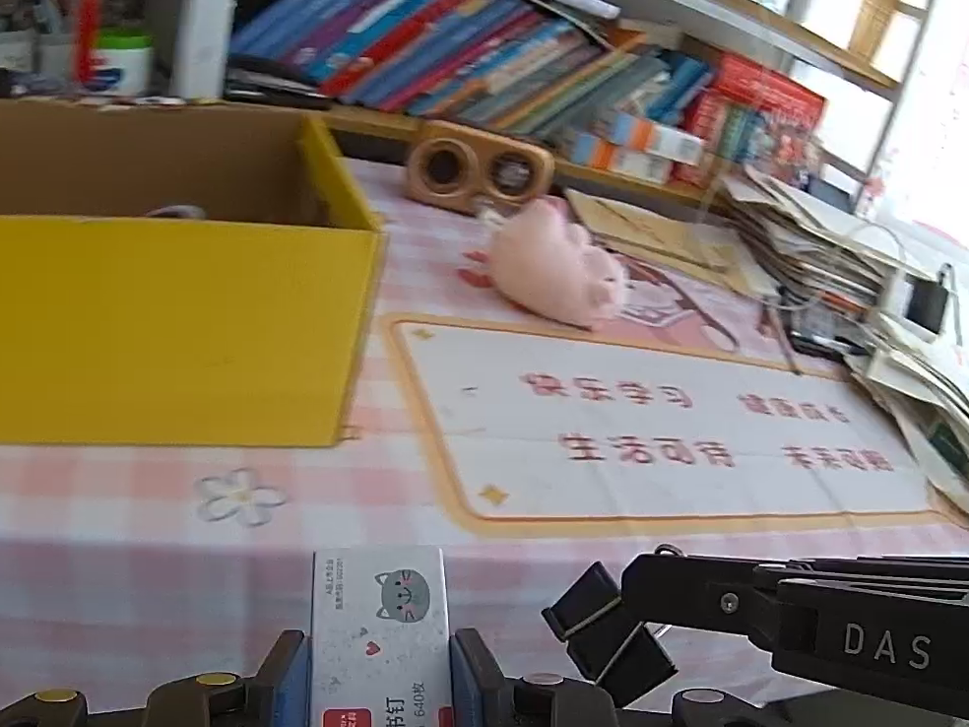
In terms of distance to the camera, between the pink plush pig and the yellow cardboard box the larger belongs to the pink plush pig.
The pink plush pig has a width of 0.103 metres.
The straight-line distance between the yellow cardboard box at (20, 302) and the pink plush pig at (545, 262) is 0.363 metres.
